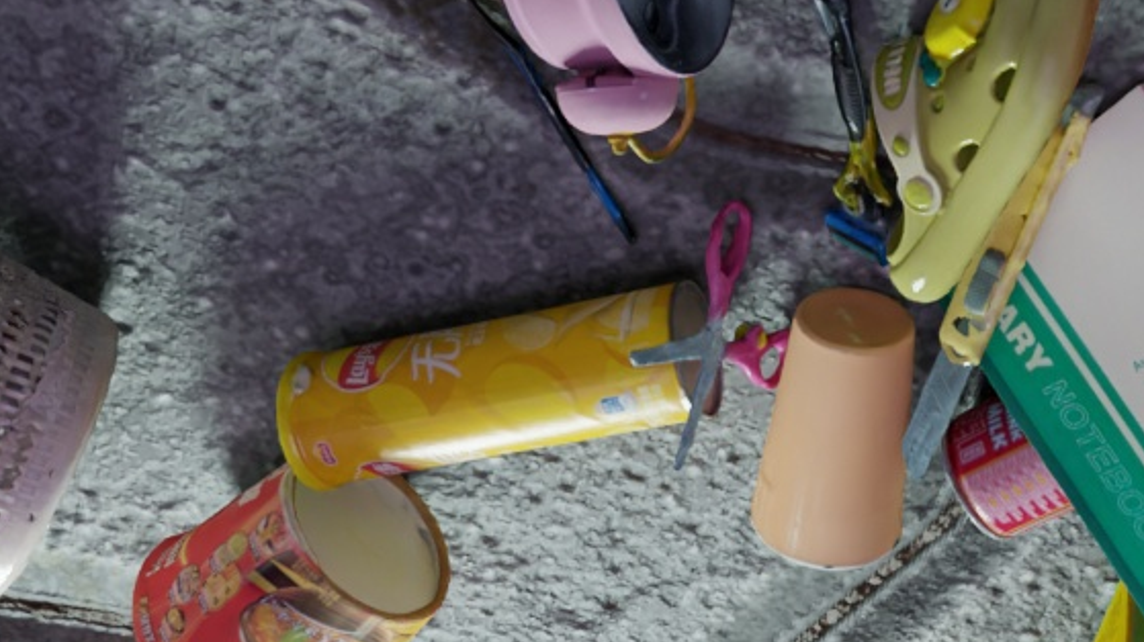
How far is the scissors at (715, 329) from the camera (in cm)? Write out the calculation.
Edge pixels: (741, 202), (681, 469)
Physical size across the view ≈ 12.9 cm
Size in the image = √((741 - 681)² + (469 - 202)²) = 274 px
Focal length ≈ 1880 px
Depth = focal length × physical size / size in the image = 1880 × 12.9 / 274 = 88.5 cm
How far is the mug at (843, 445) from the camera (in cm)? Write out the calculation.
Edge pixels: (850, 287), (821, 567)
Physical size across the view ≈ 13.9 cm
Size in the image = √((850 - 821)² + (567 - 287)²) = 281 px
Depth = focal length × physical size / size in the image = 1880 × 13.9 / 281 = 93.0 cm
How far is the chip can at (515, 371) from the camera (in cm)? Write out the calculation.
Edge pixels: (276, 410), (702, 328)
Physical size across the view ≈ 21.5 cm
Size in the image = √((702 - 276)² + (410 - 328)²) = 434 px
Depth = focal length × physical size / size in the image = 1880 × 21.5 / 434 = 93.1 cm
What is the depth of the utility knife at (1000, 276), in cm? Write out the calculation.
Edge pixels: (1086, 86), (905, 469)
Physical size across the view ≈ 19.8 cm
Size in the image = √((1086 - 905)² + (469 - 86)²) = 424 px
Depth = focal length × physical size / size in the image = 1880 × 19.8 / 424 = 87.8 cm
